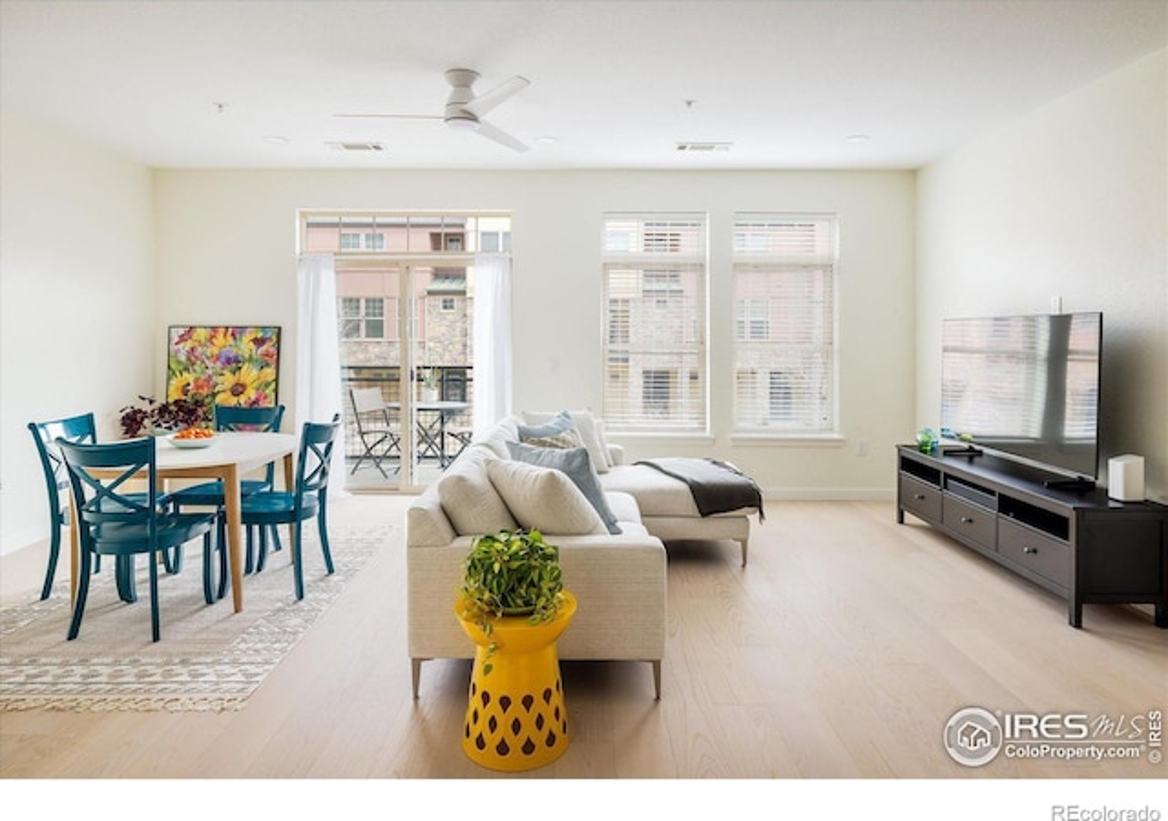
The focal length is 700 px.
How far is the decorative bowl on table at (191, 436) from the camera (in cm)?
370.7
